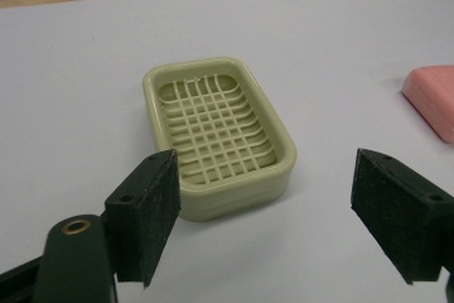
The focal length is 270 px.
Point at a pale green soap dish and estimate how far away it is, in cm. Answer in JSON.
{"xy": [215, 119], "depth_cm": 21.5}
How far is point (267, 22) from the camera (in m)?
0.337
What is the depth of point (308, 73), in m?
0.278
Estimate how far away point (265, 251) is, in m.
0.165
